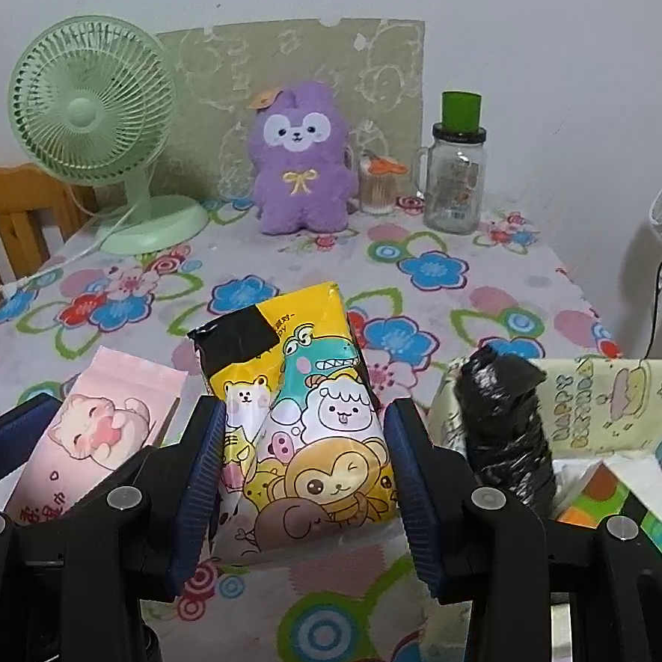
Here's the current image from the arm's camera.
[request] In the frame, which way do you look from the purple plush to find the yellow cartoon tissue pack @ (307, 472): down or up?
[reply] Down.
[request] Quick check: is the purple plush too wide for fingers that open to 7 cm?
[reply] Yes.
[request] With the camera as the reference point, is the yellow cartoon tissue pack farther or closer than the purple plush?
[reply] Closer.
